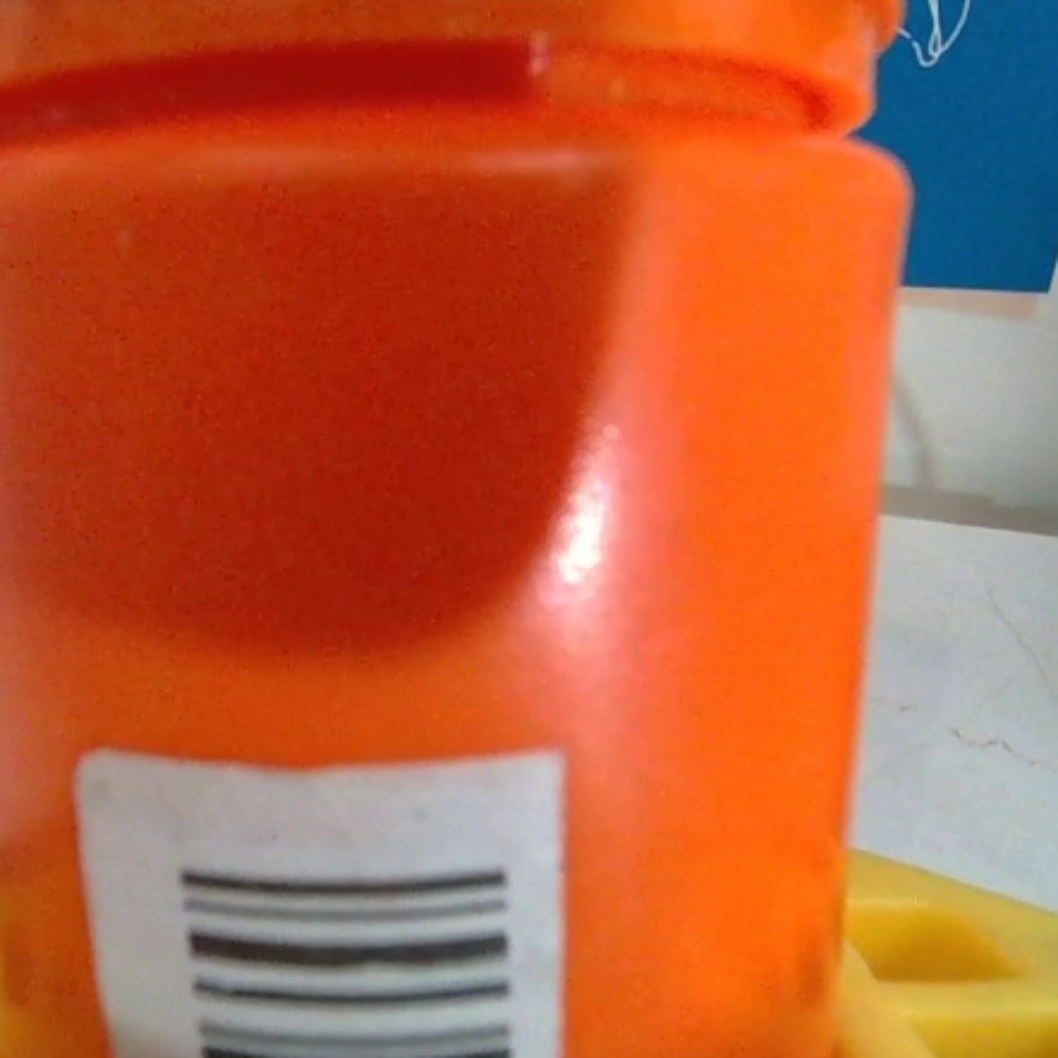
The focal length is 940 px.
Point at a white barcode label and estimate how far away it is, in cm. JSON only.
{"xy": [298, 922], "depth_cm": 4.7}
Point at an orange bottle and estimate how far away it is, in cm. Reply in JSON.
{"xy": [388, 312], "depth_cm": 4.2}
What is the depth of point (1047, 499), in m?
0.589
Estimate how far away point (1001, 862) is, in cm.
35.7
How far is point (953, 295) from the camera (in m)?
0.558
